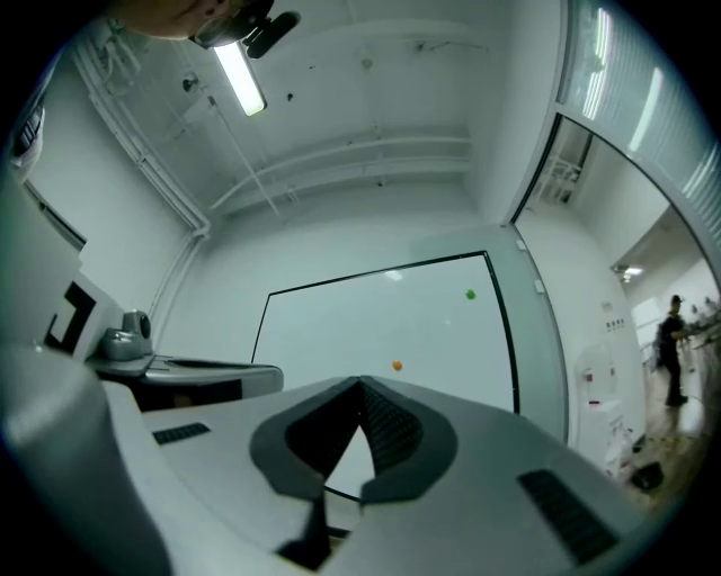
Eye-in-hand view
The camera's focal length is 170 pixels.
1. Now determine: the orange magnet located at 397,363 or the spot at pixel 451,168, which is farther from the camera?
the spot at pixel 451,168
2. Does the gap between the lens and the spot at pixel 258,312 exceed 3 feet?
yes
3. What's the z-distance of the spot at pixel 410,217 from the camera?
about 5.6 feet
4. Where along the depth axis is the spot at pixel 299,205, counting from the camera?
about 6.9 feet
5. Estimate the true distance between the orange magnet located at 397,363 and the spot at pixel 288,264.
about 4.8 feet
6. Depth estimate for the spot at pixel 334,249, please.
about 5.3 feet
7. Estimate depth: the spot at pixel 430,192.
about 6.3 feet
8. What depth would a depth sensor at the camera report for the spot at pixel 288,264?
about 5.3 feet
